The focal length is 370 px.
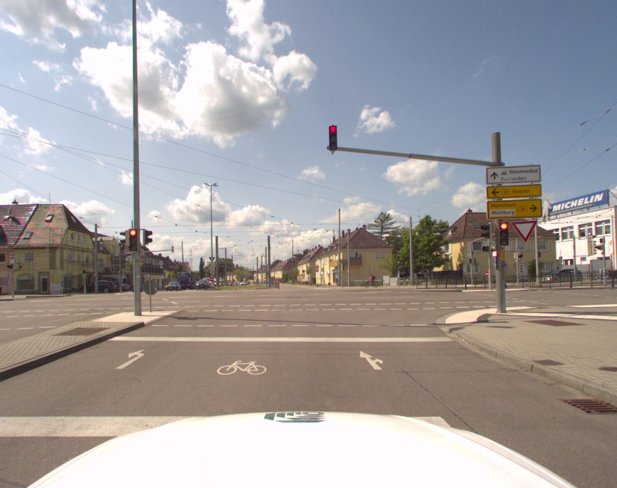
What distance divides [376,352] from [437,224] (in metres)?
45.7

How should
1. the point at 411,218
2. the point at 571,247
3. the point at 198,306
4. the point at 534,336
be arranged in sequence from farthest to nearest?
the point at 571,247 > the point at 411,218 > the point at 198,306 > the point at 534,336

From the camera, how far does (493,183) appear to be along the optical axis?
13351mm

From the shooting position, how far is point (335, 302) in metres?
18.0

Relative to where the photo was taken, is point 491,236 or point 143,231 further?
point 491,236

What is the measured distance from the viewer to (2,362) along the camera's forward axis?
216 inches

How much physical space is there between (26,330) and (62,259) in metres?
45.2

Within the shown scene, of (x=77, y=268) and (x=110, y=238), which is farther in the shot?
(x=110, y=238)

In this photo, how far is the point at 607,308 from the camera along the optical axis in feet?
45.1

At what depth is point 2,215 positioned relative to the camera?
5021 centimetres

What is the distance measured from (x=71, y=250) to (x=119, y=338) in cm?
5031

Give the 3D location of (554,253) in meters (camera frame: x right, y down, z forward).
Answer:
(32.81, 1.45, 51.01)

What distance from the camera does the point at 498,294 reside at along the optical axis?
21183mm

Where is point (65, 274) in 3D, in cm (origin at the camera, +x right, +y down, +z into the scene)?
(-3316, 412, 4809)

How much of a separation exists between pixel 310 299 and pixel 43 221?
4830 cm

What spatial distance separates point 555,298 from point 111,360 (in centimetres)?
2031

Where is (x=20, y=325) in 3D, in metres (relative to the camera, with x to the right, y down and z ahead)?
(-9.54, 2.65, 11.48)

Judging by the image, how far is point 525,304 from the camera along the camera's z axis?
53.7ft

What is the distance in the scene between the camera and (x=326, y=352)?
7.13m

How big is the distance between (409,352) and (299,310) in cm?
767

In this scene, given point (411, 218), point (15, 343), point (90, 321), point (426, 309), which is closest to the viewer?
point (15, 343)

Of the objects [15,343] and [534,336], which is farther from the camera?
[534,336]

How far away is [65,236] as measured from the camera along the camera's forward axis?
160 feet
